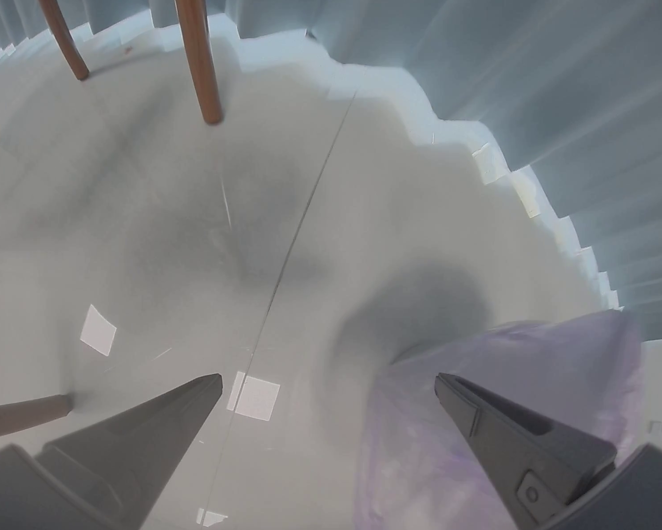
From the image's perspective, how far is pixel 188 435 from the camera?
2.49 inches

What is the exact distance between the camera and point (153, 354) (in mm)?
196

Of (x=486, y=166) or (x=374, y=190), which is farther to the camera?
(x=486, y=166)

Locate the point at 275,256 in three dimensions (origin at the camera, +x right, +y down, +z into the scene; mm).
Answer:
(-61, -9, 251)

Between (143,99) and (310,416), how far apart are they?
0.490m

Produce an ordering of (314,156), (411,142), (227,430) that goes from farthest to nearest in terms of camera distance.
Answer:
(411,142)
(314,156)
(227,430)

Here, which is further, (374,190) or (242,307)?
(374,190)

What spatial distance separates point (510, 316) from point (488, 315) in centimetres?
7.2

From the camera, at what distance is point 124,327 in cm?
19.0

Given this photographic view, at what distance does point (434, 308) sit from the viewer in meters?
0.306

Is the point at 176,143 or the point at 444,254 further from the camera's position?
the point at 444,254

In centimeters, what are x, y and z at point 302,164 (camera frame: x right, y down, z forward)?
(-3.6, -12.9, 28.2)

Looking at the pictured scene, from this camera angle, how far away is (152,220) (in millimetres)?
217

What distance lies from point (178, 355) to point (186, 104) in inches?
12.98

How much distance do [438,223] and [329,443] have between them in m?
0.338

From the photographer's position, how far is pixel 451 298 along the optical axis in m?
0.321

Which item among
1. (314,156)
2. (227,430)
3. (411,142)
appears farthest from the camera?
(411,142)

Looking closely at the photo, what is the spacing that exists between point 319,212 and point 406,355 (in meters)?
0.213

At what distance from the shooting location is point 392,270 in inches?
11.51

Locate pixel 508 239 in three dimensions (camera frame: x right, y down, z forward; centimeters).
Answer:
(35.6, -5.2, 39.4)

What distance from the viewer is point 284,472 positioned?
8.31 inches

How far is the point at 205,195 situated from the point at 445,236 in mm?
337

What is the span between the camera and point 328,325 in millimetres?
255
